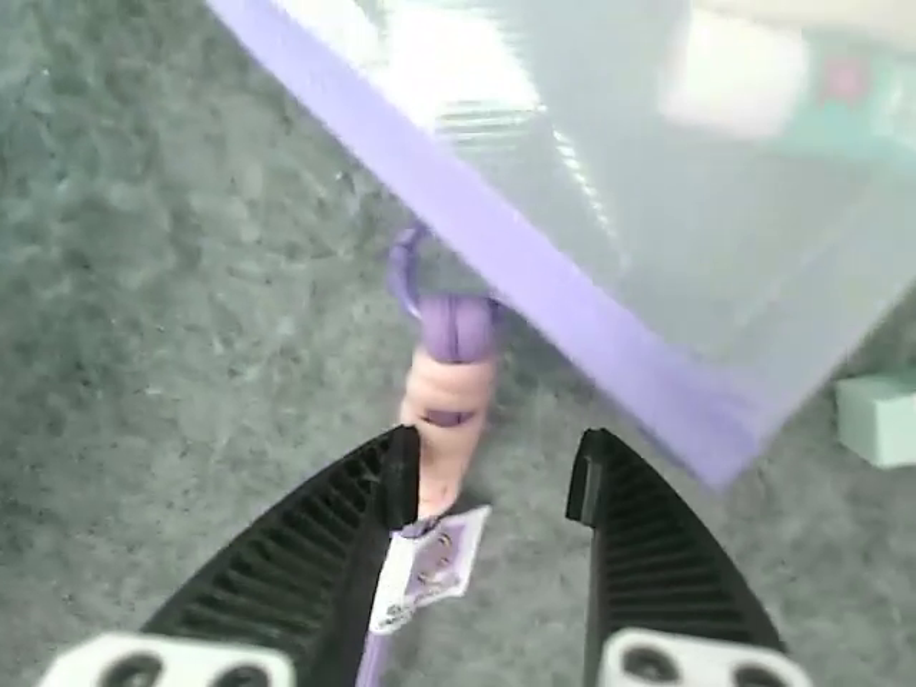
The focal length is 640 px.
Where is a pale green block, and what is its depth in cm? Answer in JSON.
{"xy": [880, 415], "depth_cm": 14.1}
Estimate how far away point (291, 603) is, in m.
0.085
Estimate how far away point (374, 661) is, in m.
0.179
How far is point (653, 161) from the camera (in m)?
0.141
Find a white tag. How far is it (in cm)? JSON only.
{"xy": [430, 558], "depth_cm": 16.6}
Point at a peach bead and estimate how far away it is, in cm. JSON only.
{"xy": [447, 415], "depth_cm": 12.1}
